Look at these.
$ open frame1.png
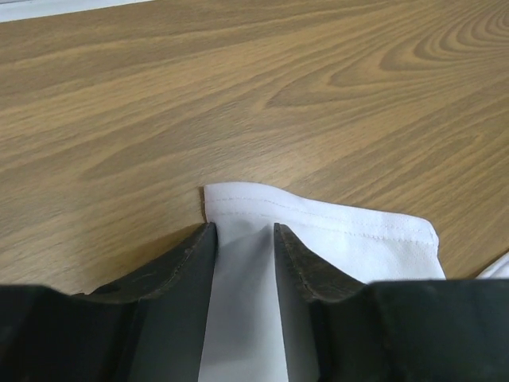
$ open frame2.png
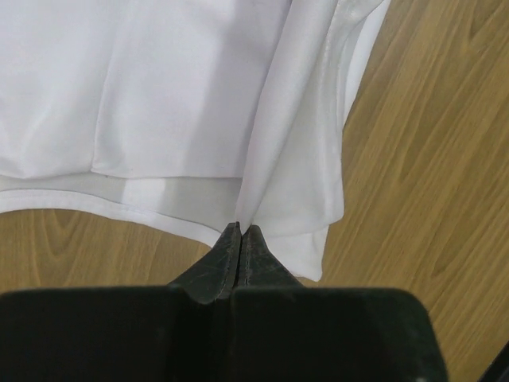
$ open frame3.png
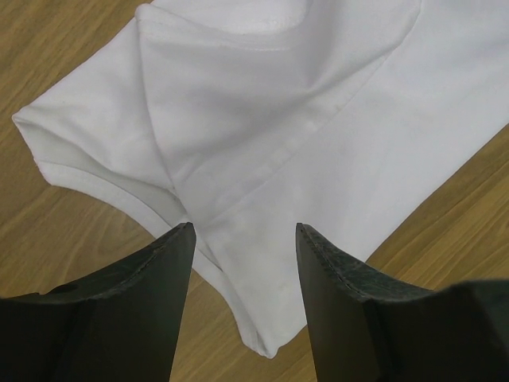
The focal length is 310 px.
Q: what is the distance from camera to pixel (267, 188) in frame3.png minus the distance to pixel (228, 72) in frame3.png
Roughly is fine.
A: 3 centimetres
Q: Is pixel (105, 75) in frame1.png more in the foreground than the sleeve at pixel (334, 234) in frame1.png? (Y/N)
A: Y
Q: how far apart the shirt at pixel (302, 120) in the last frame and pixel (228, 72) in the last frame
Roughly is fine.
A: 6 centimetres
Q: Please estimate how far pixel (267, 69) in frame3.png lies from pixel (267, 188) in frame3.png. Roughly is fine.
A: 8 centimetres
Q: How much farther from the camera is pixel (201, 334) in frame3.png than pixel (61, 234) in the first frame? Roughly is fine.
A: 10 centimetres
